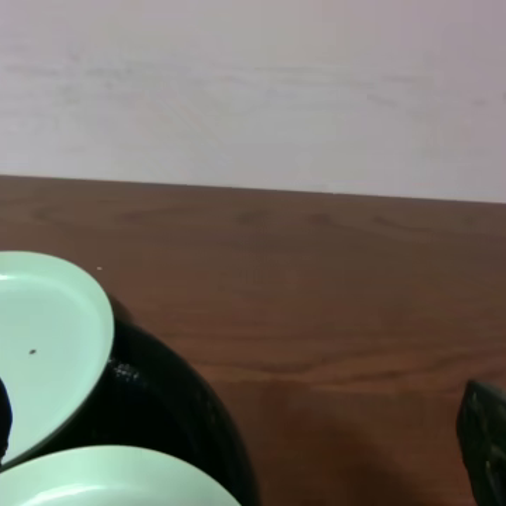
The lateral move that lines the hand up with the small tray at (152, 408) is 49 mm left.
